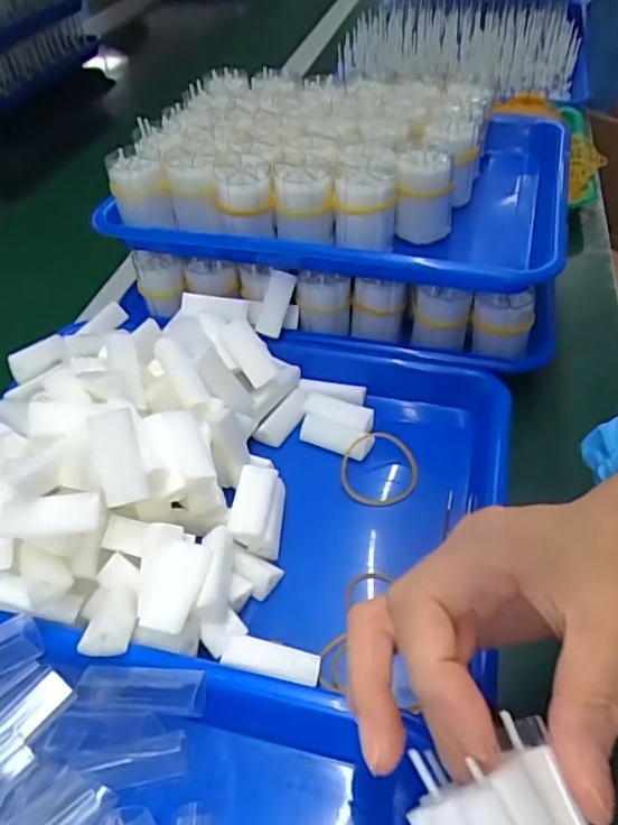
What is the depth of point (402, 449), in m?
0.403
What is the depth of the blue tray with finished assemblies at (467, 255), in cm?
52.0
